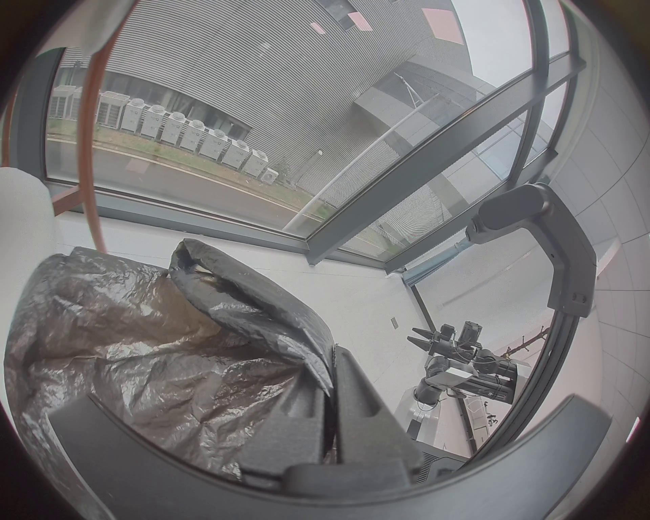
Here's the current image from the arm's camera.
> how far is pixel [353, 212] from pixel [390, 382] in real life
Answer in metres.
about 1.212 metres
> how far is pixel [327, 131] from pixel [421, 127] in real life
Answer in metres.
about 0.472 metres
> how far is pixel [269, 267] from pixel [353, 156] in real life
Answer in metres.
about 0.658 metres
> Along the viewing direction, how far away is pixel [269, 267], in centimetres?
about 86.5 centimetres
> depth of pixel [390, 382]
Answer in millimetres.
about 1089 millimetres
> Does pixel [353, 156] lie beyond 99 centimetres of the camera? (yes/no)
no
